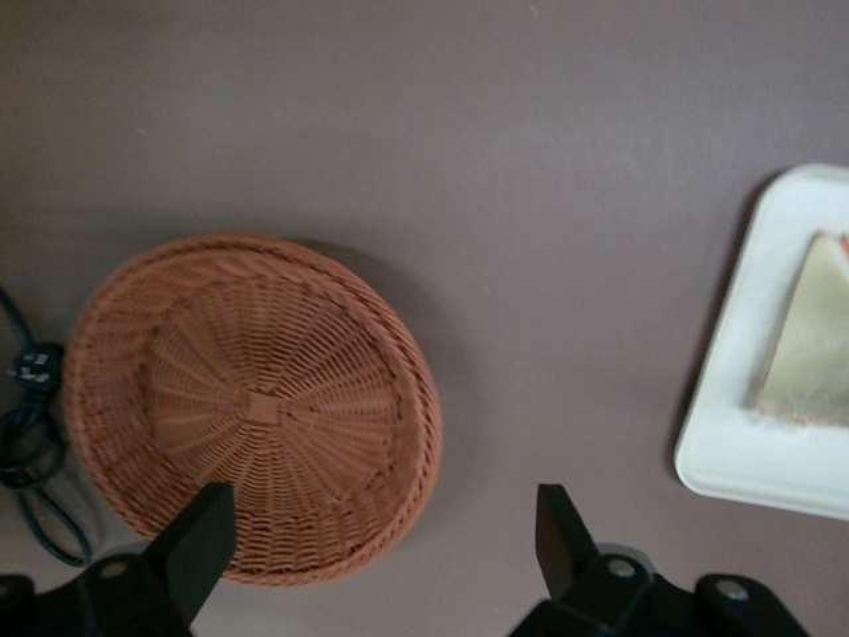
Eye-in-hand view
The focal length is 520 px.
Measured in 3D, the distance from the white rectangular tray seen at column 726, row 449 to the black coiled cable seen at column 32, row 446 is 61.1 cm.
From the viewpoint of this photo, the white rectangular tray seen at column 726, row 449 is 42.3 cm away.
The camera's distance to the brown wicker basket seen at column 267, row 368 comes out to 42.2 cm.
